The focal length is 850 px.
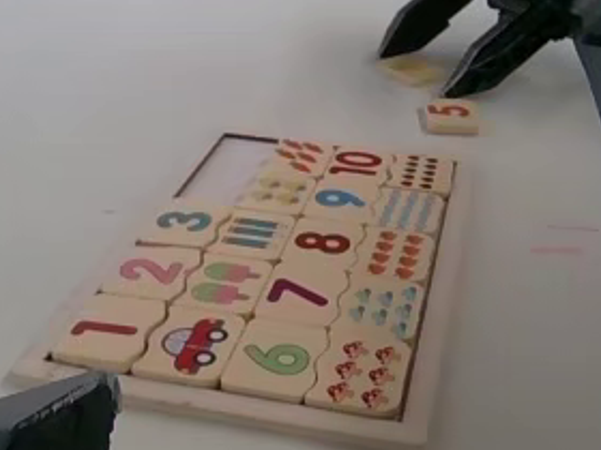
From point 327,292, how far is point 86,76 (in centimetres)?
25.7

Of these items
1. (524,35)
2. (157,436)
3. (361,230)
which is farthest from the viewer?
(524,35)

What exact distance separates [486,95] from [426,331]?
23.8 centimetres

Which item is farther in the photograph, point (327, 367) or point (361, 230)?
point (361, 230)

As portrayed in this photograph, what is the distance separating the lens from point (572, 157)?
0.418 metres

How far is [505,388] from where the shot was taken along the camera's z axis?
264mm

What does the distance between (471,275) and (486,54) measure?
0.203m

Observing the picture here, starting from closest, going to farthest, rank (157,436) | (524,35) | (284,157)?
(157,436)
(284,157)
(524,35)

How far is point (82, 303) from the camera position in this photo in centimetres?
29.5

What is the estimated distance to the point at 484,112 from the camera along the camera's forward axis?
46.4cm

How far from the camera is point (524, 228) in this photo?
354mm

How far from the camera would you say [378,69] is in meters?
0.516

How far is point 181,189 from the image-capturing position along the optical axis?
1.233 feet

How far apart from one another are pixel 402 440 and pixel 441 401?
0.082ft

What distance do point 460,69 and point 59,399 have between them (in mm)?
433

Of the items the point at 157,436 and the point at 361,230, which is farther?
the point at 361,230

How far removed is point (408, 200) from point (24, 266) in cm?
15.8

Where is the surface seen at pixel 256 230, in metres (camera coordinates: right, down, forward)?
(-0.017, 0.002, 0.338)

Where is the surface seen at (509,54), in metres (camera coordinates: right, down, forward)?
(0.119, -0.096, 0.485)

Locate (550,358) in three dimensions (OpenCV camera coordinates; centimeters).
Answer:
(8.4, 4.5, 27.8)

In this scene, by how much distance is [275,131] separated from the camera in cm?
43.3

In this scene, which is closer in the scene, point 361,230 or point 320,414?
point 320,414

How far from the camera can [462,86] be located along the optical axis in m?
0.482
